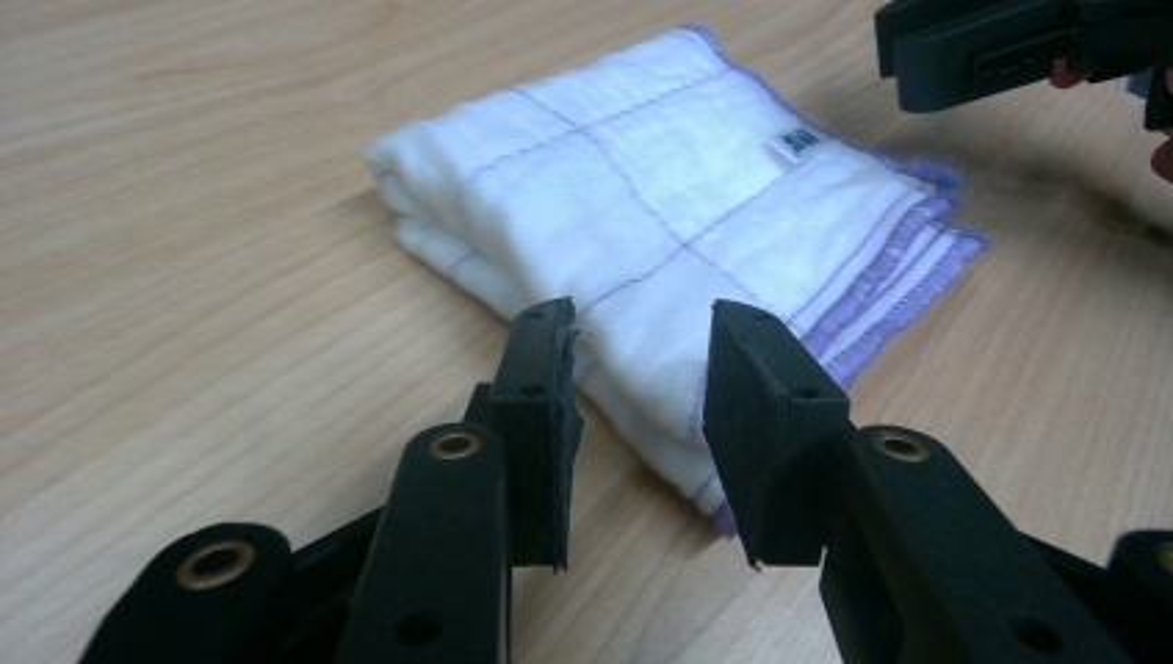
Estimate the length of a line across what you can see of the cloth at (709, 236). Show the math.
Actual span: about 12.4 cm
Opposite edges: (537, 82), (859, 370)
Span in pixels = sqrt((859 - 537)^2 + (370 - 82)^2) = 432 px
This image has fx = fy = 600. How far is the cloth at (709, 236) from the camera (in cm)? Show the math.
Depth = focal length * actual span / span in pixels = 600 * 12.4 / 432 = 17.2 cm
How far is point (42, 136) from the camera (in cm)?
17.0
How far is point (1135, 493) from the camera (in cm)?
16.3
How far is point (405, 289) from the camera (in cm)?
16.1
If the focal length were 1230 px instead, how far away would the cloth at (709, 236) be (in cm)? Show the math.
Depth = focal length * actual span / span in pixels = 1230 * 12.4 / 432 = 35.3 cm
